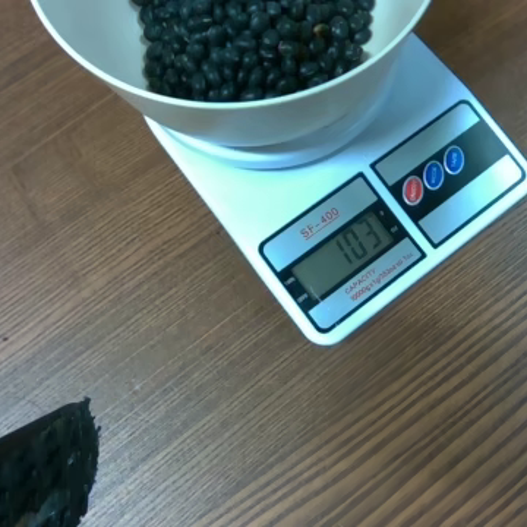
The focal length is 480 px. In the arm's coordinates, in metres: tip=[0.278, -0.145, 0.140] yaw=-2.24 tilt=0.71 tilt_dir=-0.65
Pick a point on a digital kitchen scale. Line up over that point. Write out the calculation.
Digital kitchen scale: pixel (357, 248)
Where the gripper would land: (331, 407)
Offset right in the image ≈ 0.012 m
Offset up in the image ≈ 0.078 m
Image right, in the arm's axes = (cos(yaw), sin(yaw)) = (cos(-2.24), sin(-2.24)) = (-0.620, -0.784)
Image up, in the arm's axes = (-sin(yaw), cos(yaw)) = (0.784, -0.620)
Move = offset right × image right + offset up × image up = 0.012 × (-0.620, -0.784) + 0.078 × (0.784, -0.620) = (0.054, -0.058) m
Goal = tip + move = (0.278, -0.145) + (0.054, -0.058) = (0.332, -0.203) m
Length of the move = √(0.054² + (-0.058)²) = 0.079 m
Already lined up (within 0.02 m)? 0.079 ≥ 0.02, so no
